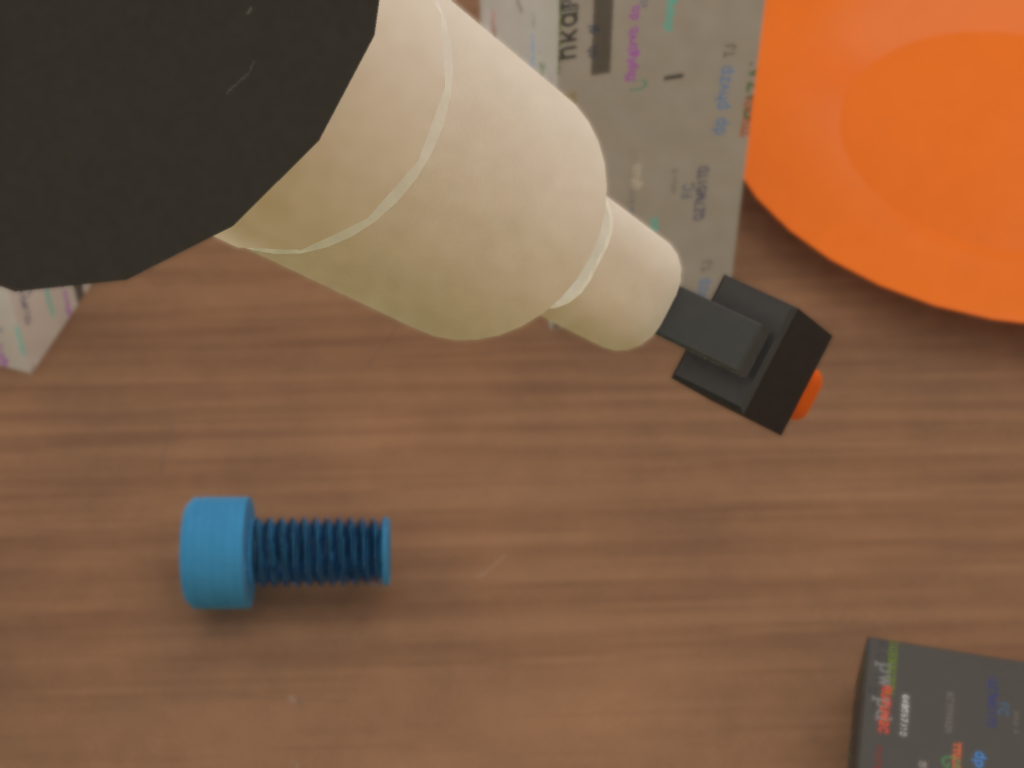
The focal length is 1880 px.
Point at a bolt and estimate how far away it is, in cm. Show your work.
Location: (272, 552)
Edges: (180, 553), (390, 553)
Span in the image = 390 - 180 = 210 px
Physical span ~ 5.7 cm
Distance from the camera = focal length * physical span / span in the image = 1880 * 5.7 / 210 = 51.0 cm
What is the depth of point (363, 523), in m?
0.525
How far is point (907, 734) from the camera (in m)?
0.471
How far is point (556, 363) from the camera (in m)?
0.592
